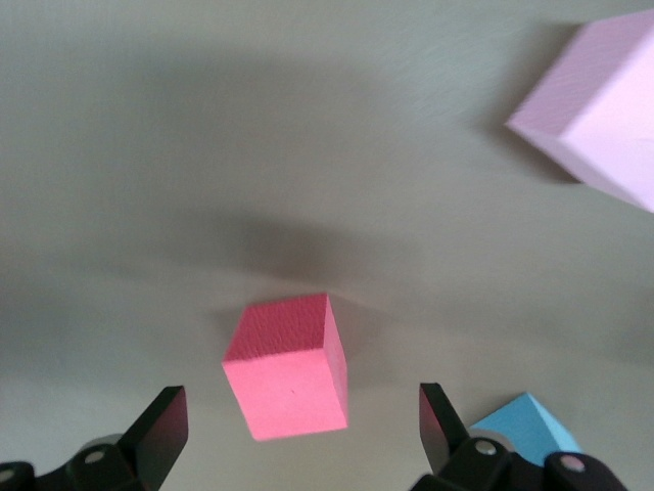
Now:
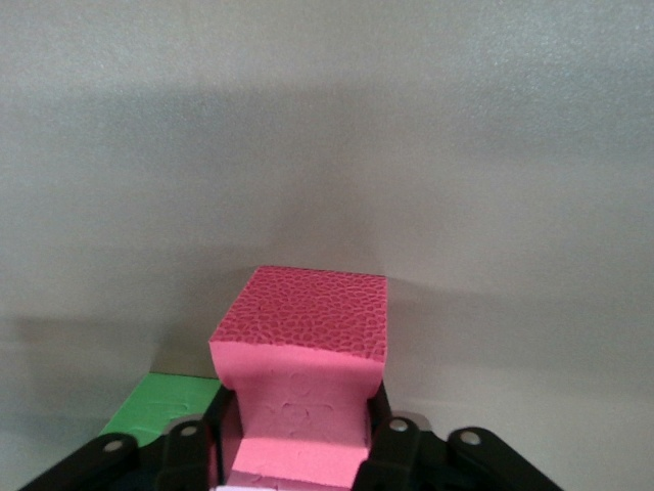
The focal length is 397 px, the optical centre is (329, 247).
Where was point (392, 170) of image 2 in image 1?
out of view
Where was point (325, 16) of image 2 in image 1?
out of view
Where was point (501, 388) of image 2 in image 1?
[13, 290]
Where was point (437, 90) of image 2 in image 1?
out of view
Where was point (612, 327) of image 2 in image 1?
[70, 255]
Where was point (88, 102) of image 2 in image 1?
out of view
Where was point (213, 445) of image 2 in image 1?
on the gripper
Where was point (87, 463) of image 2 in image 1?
on the gripper
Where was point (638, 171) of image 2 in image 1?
[53, 151]
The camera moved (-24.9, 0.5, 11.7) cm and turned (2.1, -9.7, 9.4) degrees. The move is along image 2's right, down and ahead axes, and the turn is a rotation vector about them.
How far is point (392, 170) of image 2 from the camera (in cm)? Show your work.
Same point in image 1: out of view, so can't triangulate
Depth by eye ≈ 16.1 cm
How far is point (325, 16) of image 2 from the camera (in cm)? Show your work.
Same point in image 1: out of view, so can't triangulate
Depth by eye ≈ 14.4 cm
